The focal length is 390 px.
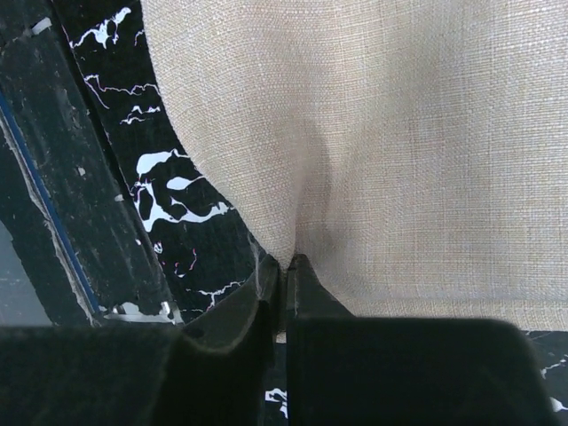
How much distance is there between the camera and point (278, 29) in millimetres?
137

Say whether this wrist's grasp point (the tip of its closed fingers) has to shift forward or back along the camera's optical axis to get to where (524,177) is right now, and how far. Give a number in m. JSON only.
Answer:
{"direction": "back", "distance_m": 0.025}

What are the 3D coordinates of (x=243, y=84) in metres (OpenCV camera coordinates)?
(-0.014, -0.045, 0.136)

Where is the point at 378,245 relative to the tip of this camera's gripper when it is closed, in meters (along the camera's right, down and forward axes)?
(0.038, -0.006, 0.004)

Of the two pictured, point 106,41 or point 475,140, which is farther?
point 106,41

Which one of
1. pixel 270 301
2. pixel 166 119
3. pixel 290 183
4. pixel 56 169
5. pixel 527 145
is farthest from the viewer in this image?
pixel 56 169

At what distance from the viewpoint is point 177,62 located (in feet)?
0.459

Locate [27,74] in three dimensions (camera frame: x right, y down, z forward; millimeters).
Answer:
(-141, -77, 219)

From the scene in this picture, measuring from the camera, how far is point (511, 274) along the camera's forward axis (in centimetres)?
13.5

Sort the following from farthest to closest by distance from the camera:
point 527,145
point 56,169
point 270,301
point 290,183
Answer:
point 56,169, point 290,183, point 527,145, point 270,301

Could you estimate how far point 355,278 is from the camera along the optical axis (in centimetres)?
16.2

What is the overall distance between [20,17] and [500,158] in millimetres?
242

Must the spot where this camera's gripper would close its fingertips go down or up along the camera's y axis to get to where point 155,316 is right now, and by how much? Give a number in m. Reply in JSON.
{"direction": "down", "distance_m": 0.044}

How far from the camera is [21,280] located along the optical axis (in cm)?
28.8

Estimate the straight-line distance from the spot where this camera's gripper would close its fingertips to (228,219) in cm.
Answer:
5.0

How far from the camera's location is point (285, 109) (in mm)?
142

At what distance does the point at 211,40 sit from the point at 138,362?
126mm

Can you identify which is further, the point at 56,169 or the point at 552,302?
the point at 56,169

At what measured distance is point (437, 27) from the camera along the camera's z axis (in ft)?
0.400

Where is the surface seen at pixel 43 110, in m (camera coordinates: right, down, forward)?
(-0.135, -0.058, 0.223)

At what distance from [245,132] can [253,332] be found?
3.24 inches

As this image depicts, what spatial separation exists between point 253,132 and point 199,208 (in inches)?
2.73

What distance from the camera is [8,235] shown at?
10.89 inches

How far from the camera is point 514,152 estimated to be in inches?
4.84

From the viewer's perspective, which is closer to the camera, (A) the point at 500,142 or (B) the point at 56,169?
(A) the point at 500,142

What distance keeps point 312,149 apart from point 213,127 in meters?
0.039

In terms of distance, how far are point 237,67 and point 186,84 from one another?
0.020 metres
